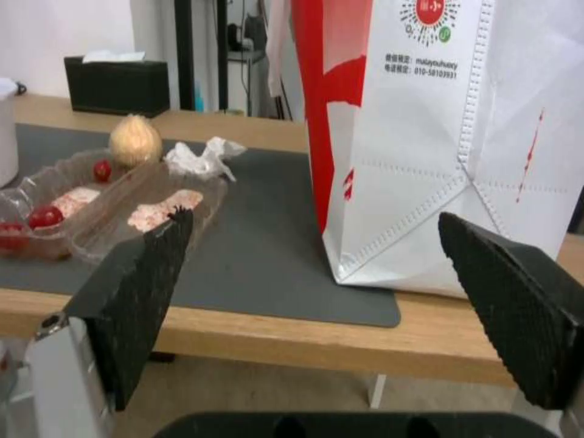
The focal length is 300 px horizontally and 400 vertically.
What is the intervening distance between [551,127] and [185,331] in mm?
328

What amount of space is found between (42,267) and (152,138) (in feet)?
0.778

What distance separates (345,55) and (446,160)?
0.113 m

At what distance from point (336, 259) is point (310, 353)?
0.258 feet

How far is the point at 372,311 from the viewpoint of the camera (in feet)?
0.913

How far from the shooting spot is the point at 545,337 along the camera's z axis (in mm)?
72

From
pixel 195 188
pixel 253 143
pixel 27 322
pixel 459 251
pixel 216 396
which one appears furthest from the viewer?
pixel 216 396

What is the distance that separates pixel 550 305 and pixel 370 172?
0.204 m

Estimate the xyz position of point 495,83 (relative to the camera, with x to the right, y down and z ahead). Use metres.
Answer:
(0.163, -0.080, 0.235)

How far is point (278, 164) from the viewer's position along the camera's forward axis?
1.839 feet

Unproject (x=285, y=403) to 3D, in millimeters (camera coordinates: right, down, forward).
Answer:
(-26, 530, 1114)

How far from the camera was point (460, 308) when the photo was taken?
292mm

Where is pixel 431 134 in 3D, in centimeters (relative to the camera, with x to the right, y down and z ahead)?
(11.9, -5.3, 25.3)

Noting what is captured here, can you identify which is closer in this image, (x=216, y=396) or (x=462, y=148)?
(x=462, y=148)

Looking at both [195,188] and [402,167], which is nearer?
[402,167]

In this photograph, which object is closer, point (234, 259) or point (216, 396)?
point (234, 259)

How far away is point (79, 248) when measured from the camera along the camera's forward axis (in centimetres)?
28.9

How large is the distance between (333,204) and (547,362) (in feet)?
0.747

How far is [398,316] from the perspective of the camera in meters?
0.276

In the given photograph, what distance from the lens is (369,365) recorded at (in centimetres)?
25.1

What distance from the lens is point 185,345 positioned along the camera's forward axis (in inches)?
10.17

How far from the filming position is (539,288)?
0.249 feet

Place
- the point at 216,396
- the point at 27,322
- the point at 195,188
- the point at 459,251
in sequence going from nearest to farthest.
the point at 459,251, the point at 27,322, the point at 195,188, the point at 216,396
